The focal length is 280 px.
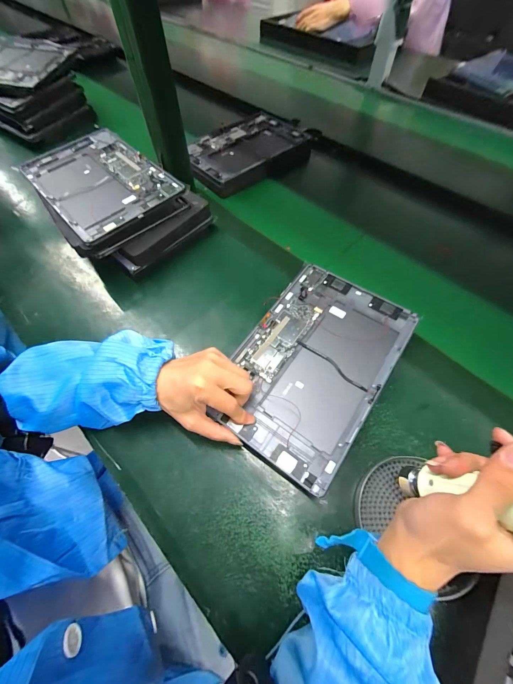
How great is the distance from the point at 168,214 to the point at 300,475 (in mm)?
403

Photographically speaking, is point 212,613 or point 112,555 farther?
point 112,555

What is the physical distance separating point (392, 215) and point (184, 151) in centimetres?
47.7

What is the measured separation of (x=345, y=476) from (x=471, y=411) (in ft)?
0.57

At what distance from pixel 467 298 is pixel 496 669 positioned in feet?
1.33

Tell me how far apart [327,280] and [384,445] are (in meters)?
0.22

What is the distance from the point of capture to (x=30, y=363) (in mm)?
309

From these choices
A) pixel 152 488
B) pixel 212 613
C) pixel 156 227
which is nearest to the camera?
pixel 212 613

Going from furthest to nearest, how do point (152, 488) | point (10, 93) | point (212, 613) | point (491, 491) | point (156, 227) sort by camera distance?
1. point (10, 93)
2. point (156, 227)
3. point (152, 488)
4. point (212, 613)
5. point (491, 491)

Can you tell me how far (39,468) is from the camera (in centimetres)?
30.1

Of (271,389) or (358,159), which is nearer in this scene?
(271,389)

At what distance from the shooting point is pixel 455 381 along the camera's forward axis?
1.148 ft

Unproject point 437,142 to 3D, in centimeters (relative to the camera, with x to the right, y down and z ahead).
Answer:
(44.4, -48.7, 68.2)

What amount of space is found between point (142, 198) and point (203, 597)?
0.50 m

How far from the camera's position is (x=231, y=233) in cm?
47.8

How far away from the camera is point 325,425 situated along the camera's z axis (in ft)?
1.00

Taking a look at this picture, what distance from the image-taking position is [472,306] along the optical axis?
0.42m

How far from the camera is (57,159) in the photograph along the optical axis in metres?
0.47

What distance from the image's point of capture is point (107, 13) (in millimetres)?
1334

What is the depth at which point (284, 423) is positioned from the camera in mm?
311

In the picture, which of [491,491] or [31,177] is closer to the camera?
[491,491]

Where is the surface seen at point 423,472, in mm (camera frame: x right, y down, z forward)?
(138, 109, 231)

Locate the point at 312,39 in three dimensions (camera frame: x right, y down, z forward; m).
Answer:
(0.178, -0.965, 0.888)
